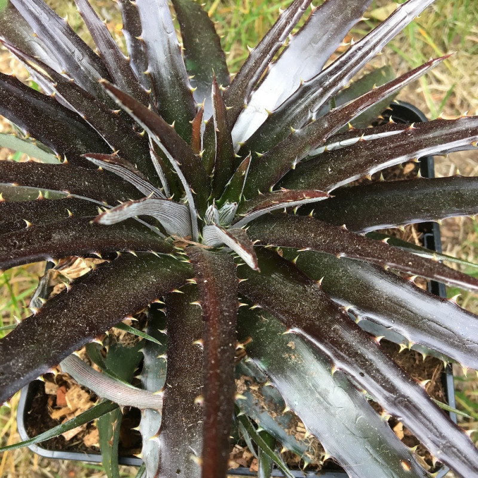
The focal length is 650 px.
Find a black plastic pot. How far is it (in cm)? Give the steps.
Location: (435, 287)
Edges: (46, 457), (438, 233)
Span in the image = √((438 - 46)² + (457 - 233)²) = 451 px
Real span ≈ 18.2 cm
Distance = focal length × real span / span in the image = 650 × 18.2 / 451 = 26.2 cm
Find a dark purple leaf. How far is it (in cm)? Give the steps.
Location: (319, 134)
Edges: (244, 191), (443, 57)
Span in the image = √((443 - 244)² + (191 - 57)²) = 240 px
Real span ≈ 7.5 cm
Distance = focal length × real span / span in the image = 650 × 7.5 / 240 = 20.3 cm
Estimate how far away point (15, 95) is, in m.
0.20
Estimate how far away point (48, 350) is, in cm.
17.8
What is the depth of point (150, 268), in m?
0.20
